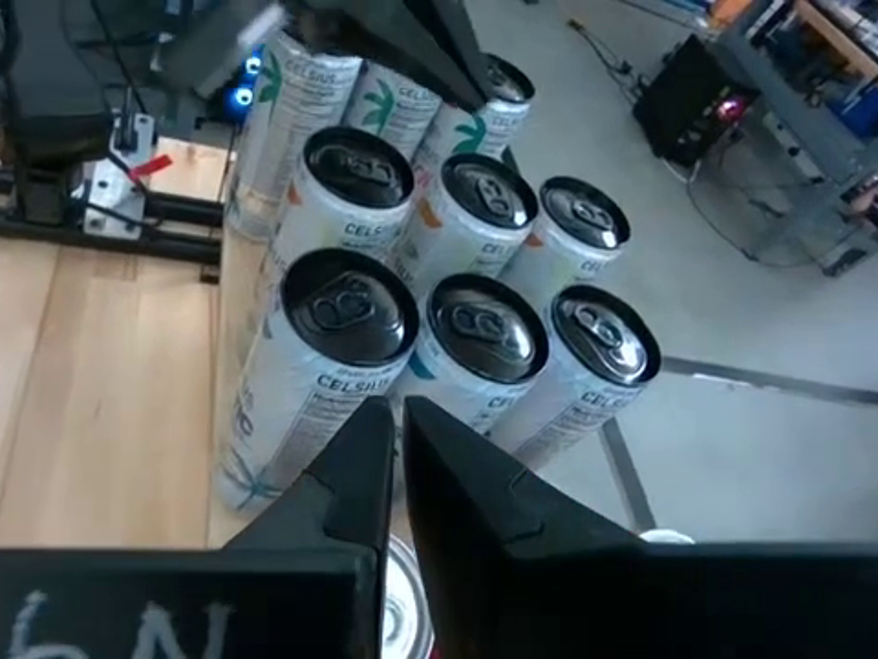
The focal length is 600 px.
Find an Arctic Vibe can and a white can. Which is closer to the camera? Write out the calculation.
Arctic Vibe can: pixel (394, 108), depth ≈ 36.2 cm
White can: pixel (580, 235), depth ≈ 30.3 cm
Compare the depths: 30.3 < 36.2
Closer to the camera: white can
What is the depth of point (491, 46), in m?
3.36
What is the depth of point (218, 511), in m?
0.32
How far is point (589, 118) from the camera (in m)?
3.20
